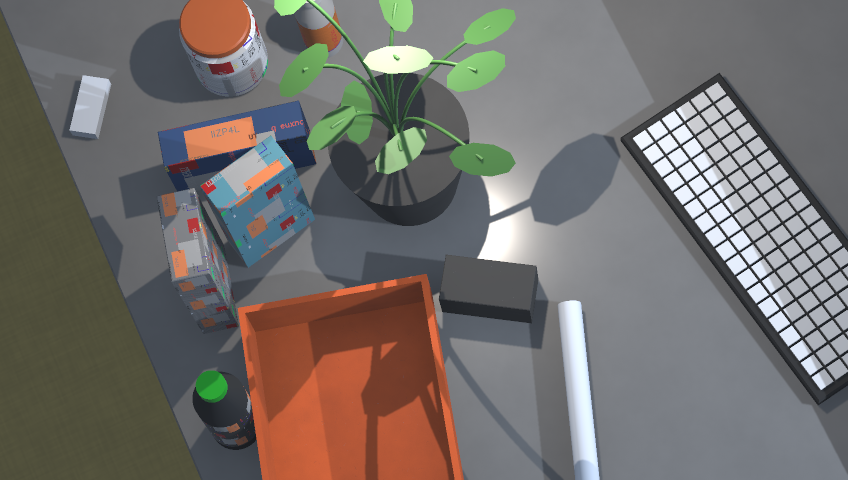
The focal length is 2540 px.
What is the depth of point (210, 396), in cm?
252.3
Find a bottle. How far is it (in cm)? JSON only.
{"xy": [225, 409], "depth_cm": 255.3}
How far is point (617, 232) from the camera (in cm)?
271.5
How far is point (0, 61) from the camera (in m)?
3.795
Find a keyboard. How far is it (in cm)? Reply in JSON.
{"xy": [754, 226], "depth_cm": 268.6}
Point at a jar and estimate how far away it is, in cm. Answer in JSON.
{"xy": [223, 45], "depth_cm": 268.8}
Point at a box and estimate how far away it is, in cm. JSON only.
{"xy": [488, 288], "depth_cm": 265.6}
